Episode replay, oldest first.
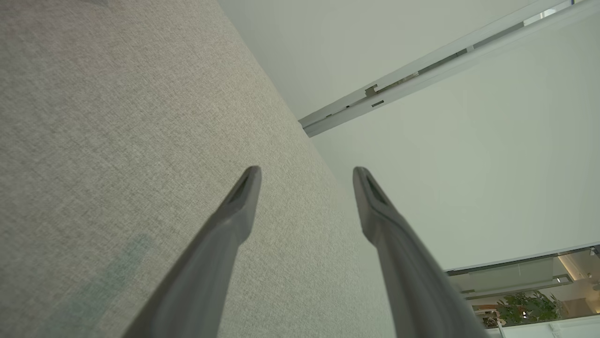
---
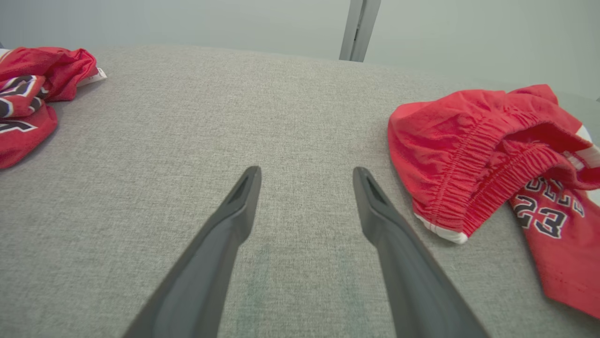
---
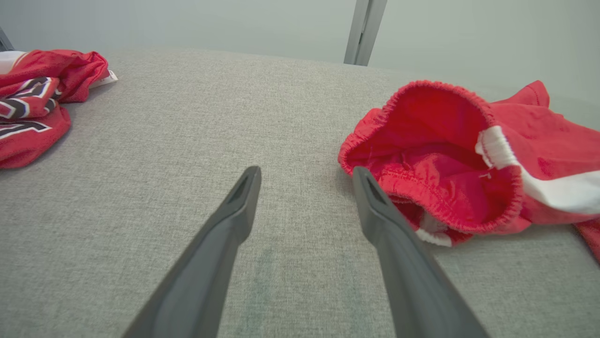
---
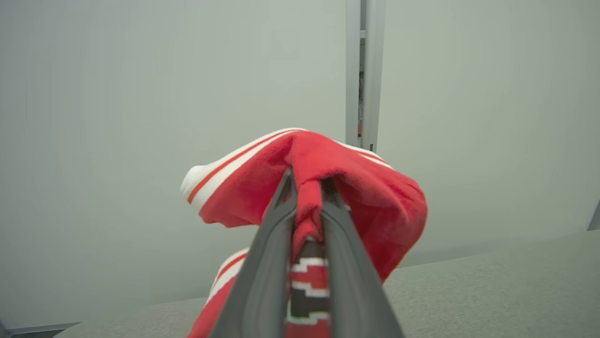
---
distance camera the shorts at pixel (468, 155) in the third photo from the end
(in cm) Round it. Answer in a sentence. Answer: Relative to the camera, the shorts at pixel (468, 155) in the third photo from the end sits at a depth of 14 centimetres.
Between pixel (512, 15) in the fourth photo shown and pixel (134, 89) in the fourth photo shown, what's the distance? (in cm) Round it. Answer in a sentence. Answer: The 3D distance between pixel (512, 15) in the fourth photo shown and pixel (134, 89) in the fourth photo shown comes to 84 centimetres.
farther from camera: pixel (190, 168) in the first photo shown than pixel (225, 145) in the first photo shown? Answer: No.
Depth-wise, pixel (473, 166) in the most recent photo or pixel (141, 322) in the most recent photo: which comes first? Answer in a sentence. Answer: Comparing how far pixel (473, 166) in the most recent photo and pixel (141, 322) in the most recent photo are from the camera, the nearer is pixel (141, 322) in the most recent photo.
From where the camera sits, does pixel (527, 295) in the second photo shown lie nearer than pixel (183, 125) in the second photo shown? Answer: Yes.
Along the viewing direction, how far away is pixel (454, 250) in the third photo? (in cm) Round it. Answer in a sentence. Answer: Pixel (454, 250) in the third photo sits 15 centimetres from the camera.
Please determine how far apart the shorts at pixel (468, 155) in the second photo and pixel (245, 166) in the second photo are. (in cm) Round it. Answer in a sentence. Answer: The Euclidean distance from the shorts at pixel (468, 155) in the second photo to pixel (245, 166) in the second photo measures 15 centimetres.
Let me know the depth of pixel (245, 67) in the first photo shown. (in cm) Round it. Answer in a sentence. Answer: Pixel (245, 67) in the first photo shown sits 32 centimetres from the camera.
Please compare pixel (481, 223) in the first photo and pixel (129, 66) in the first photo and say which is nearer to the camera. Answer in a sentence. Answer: Looking at pixel (481, 223) in the first photo and pixel (129, 66) in the first photo, what sits nearer the lens is pixel (129, 66) in the first photo.
